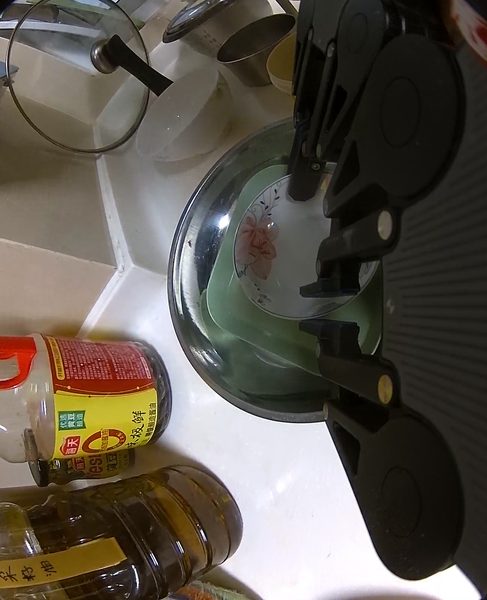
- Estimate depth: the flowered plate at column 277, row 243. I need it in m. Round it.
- 0.19 metres
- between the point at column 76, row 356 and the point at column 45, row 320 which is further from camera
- The point at column 45, row 320
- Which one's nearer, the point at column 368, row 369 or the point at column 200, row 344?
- The point at column 368, row 369
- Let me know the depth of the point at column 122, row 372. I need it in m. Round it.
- 0.23 metres
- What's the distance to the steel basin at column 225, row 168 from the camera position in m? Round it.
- 0.21 metres
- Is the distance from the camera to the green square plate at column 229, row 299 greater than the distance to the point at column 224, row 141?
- No
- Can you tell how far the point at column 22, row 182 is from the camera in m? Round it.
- 0.20 metres
